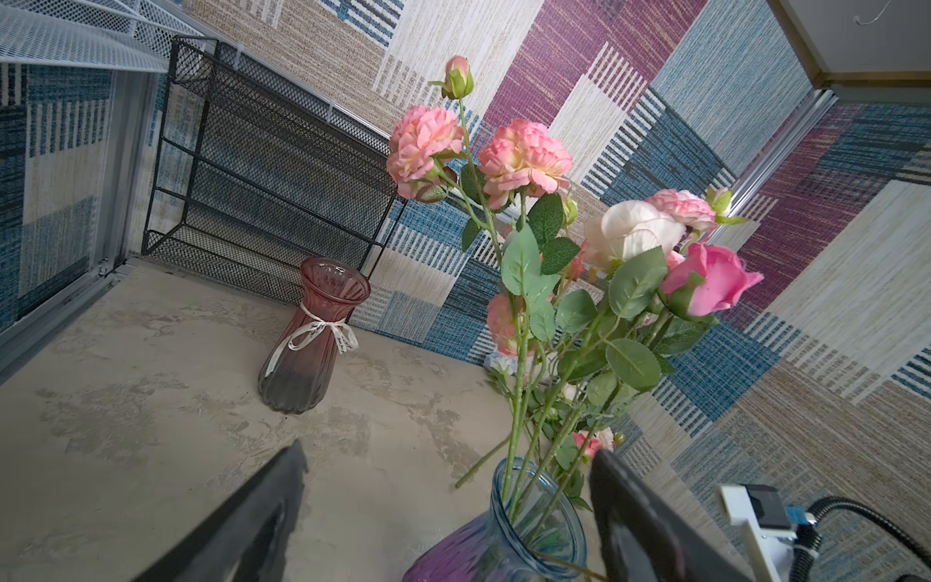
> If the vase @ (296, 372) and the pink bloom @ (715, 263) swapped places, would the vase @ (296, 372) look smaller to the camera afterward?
no
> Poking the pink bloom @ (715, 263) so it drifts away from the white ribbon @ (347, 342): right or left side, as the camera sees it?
left
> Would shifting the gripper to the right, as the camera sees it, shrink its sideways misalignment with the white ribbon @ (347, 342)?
no
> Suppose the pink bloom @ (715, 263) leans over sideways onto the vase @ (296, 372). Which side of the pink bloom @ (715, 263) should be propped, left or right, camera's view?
left
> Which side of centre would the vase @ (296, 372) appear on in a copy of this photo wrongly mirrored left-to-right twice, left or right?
left
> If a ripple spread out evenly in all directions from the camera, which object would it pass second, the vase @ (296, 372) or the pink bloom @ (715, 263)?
the vase
